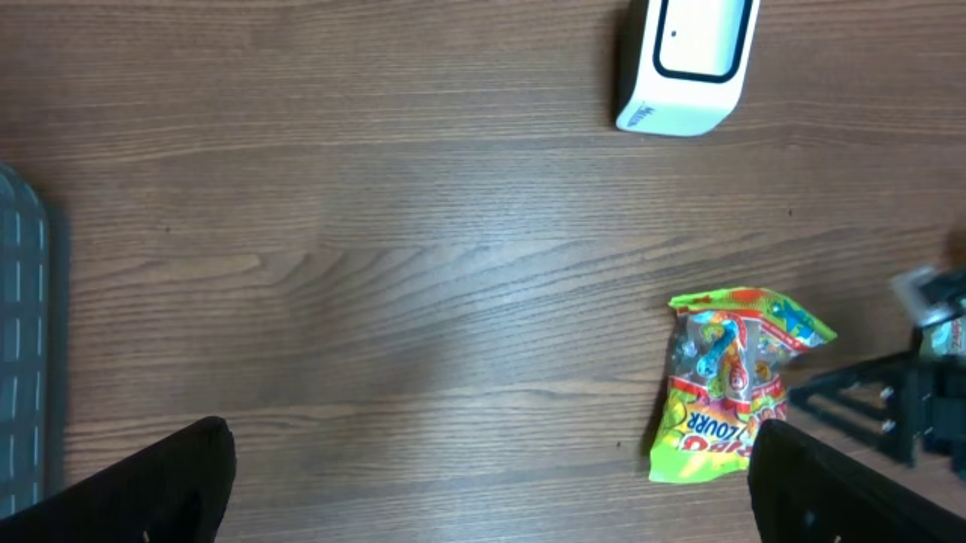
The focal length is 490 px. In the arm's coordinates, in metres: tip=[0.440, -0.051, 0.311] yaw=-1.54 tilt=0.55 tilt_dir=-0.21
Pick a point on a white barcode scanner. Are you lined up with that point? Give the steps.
White barcode scanner: at (686, 39)
Spot straight below the gripper: (427, 343)
Gap right in the picture ≈ 0.190 m
Gap up in the picture ≈ 0.238 m
Picture right, in the arm's axes = (cos(yaw), sin(yaw)) = (cos(-1.54), sin(-1.54)) = (0.031, -1.000)
Picture up, in the arm's axes = (-sin(yaw), cos(yaw)) = (1.000, 0.031)
Move = gap right × picture right + gap up × picture up = 0.190 × (0.031, -1.000) + 0.238 × (1.000, 0.031) = (0.244, -0.183) m
Goal = tip + move = (0.440, -0.051) + (0.244, -0.183) = (0.684, -0.234) m
Length of the move = √(0.244² + (-0.183)²) = 0.305 m
Lined up (within 0.02 m)? 0.305 ≥ 0.02, so no
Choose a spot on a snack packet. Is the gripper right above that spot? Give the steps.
Snack packet: at (746, 331)
Spot straight below the gripper: (427, 343)
Gap right in the picture ≈ 0.265 m
Gap up in the picture ≈ 0.014 m
Picture right, in the arm's axes = (cos(yaw), sin(yaw)) = (cos(-1.54), sin(-1.54)) = (0.031, -1.000)
Picture up, in the arm's axes = (-sin(yaw), cos(yaw)) = (1.000, 0.031)
Move = gap right × picture right + gap up × picture up = 0.265 × (0.031, -1.000) + 0.014 × (1.000, 0.031) = (0.022, -0.265) m
Goal = tip + move = (0.440, -0.051) + (0.022, -0.265) = (0.462, -0.316) m
Length of the move = √(0.022² + (-0.265)²) = 0.266 m
Lined up (within 0.02 m)? 0.266 ≥ 0.02, so no
